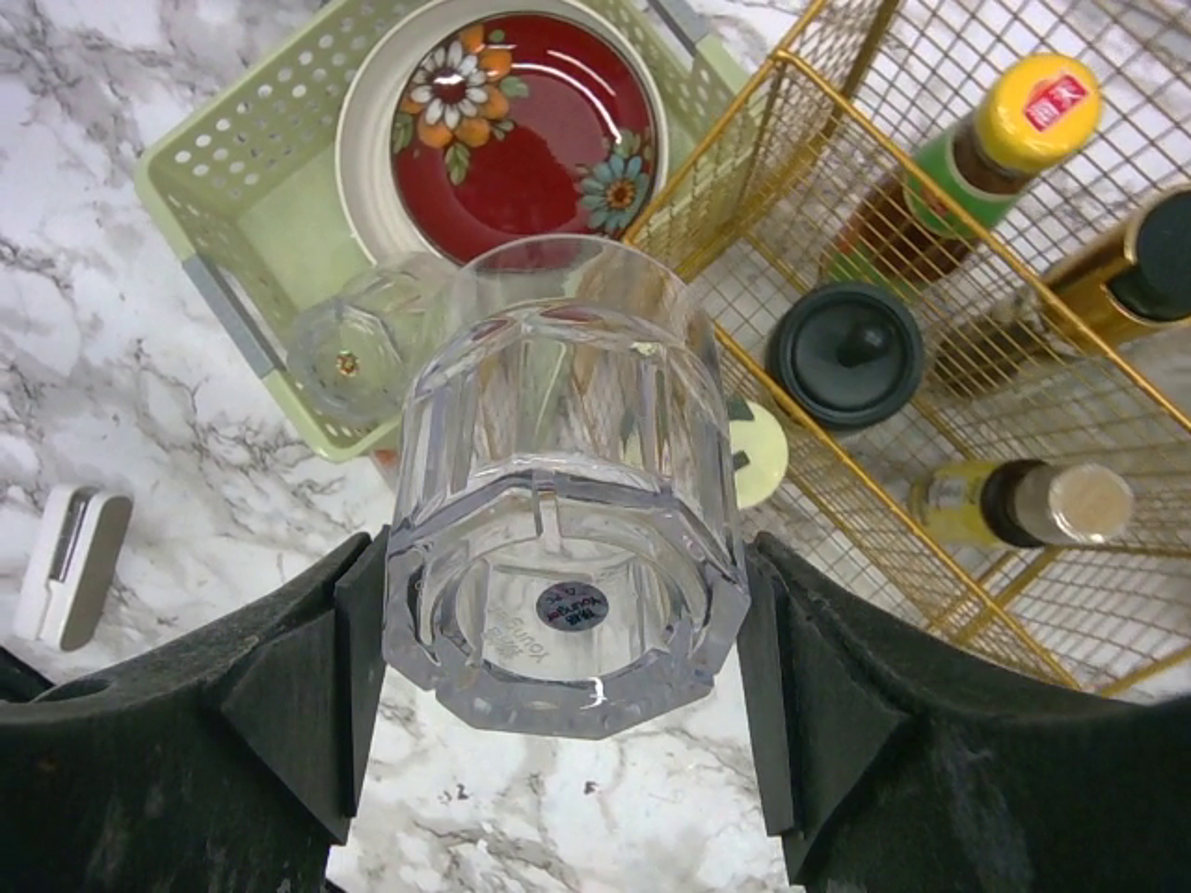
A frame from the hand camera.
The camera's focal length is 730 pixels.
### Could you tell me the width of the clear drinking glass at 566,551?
6.0 centimetres.

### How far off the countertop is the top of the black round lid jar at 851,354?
15.6 centimetres.

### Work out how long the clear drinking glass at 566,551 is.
10.7 centimetres.

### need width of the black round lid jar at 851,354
6.1 centimetres.

